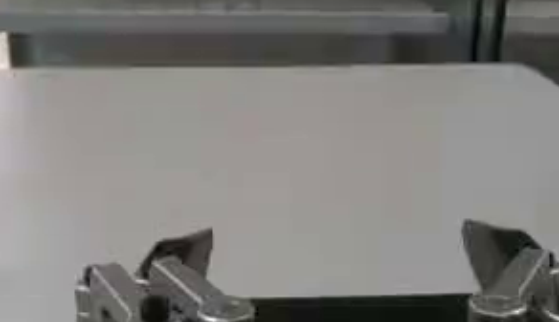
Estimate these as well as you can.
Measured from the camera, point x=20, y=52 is sixty inches away.
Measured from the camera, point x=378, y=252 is fourteen inches away.
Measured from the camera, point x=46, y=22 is forty-five inches away.
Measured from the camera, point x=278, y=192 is sixteen inches away.
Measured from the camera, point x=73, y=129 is twenty inches away.
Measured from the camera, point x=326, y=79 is twenty-five inches away.
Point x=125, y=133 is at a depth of twenty inches.
